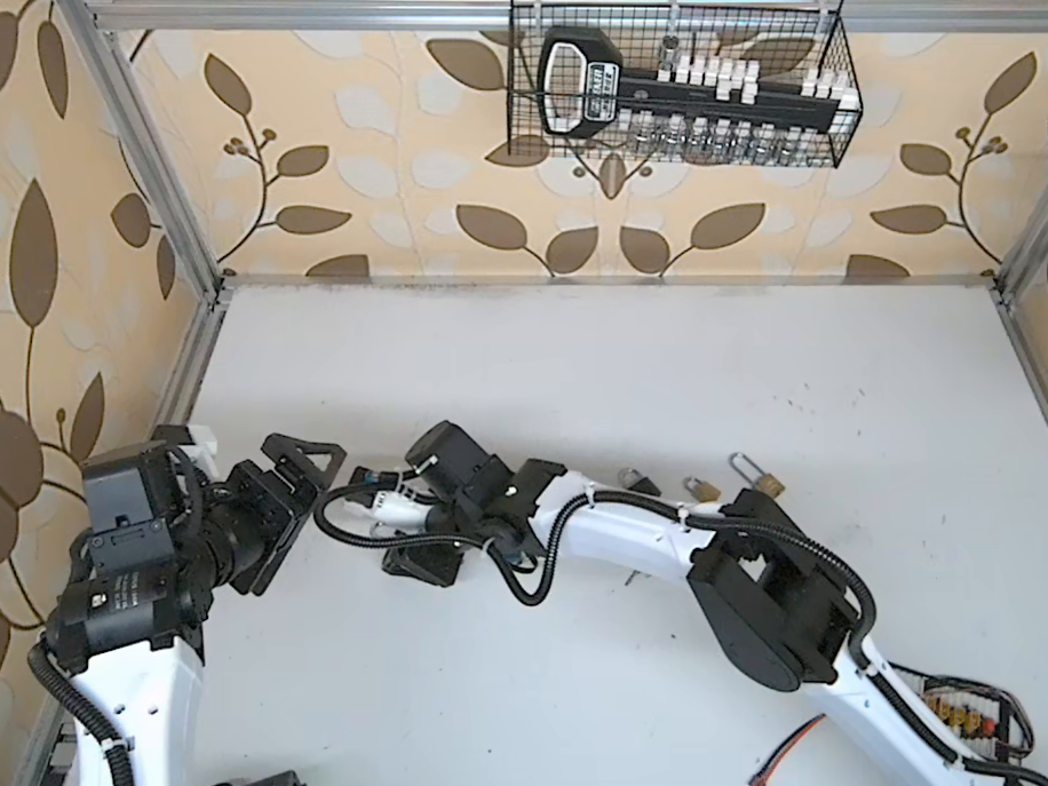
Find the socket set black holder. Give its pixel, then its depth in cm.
(711, 96), 83.9 cm
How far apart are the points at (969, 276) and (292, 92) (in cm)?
99.1
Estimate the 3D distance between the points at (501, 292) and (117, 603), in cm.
78.2
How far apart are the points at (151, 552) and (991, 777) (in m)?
0.639
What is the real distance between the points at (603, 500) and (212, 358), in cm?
70.5
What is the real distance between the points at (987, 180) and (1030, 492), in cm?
41.5
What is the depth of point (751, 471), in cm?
102.5
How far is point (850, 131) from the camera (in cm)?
86.5
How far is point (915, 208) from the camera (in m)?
1.162
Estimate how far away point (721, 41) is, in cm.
96.5
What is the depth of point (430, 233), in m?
1.211
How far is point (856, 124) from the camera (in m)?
0.857
